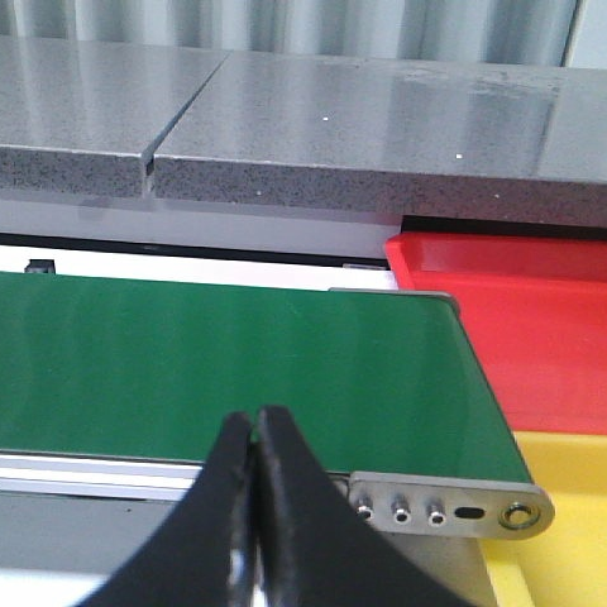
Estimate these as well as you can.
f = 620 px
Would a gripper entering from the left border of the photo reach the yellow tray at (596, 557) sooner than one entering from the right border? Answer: No
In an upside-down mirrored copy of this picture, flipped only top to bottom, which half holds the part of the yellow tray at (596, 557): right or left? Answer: Right
